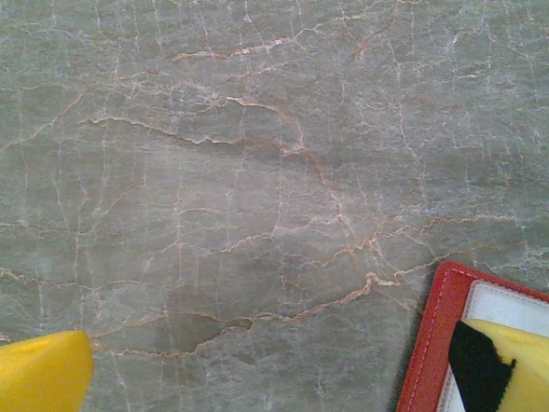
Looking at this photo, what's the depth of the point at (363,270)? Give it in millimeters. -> 159 mm
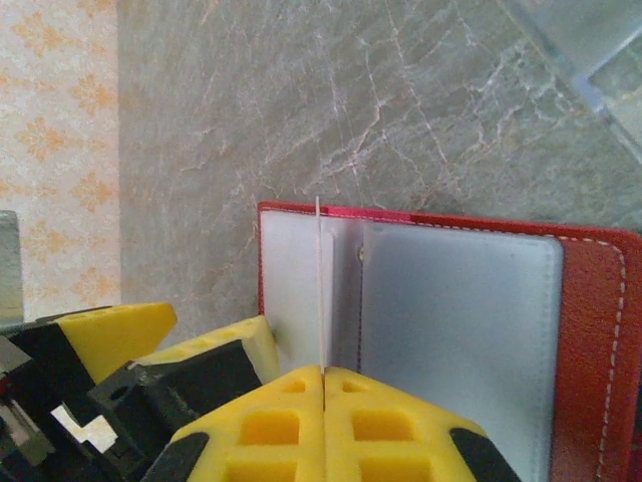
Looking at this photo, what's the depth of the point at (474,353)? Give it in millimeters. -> 100 mm
